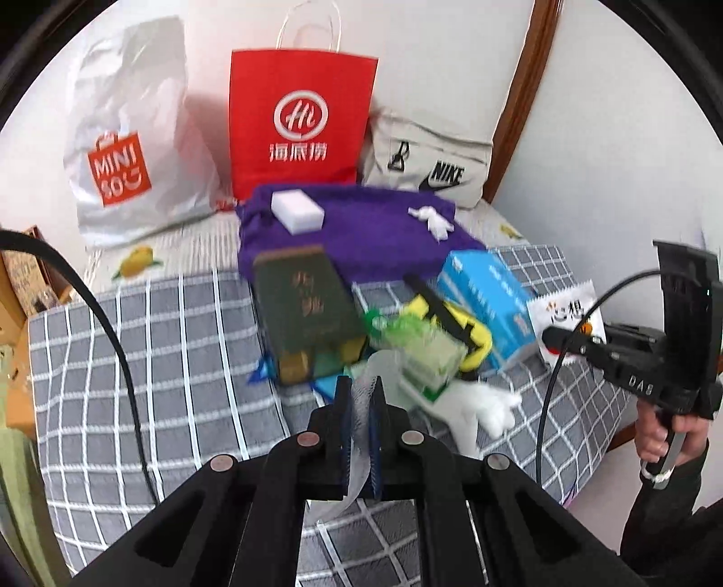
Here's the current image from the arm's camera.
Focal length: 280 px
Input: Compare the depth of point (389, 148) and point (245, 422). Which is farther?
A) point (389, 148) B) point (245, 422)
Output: A
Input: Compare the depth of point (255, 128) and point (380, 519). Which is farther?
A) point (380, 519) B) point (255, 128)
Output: B
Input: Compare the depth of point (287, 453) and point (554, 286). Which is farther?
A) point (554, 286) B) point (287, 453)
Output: A
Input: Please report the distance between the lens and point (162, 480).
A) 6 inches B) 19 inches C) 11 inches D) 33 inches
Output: A
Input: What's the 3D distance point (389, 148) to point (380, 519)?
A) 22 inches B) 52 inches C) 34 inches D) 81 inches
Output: A
